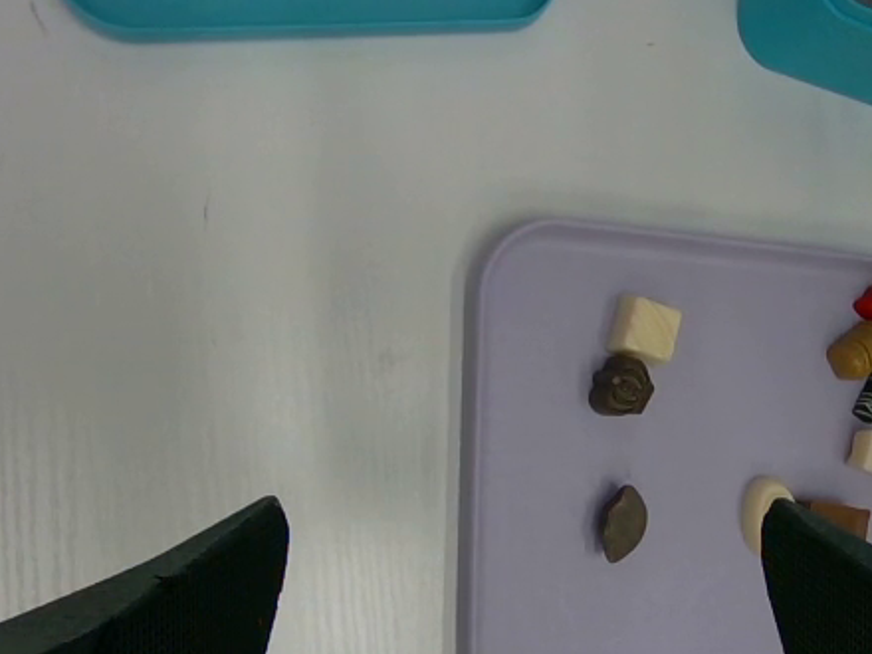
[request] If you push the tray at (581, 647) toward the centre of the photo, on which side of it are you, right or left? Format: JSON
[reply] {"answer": "right"}
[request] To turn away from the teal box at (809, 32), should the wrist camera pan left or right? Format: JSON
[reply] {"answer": "left"}
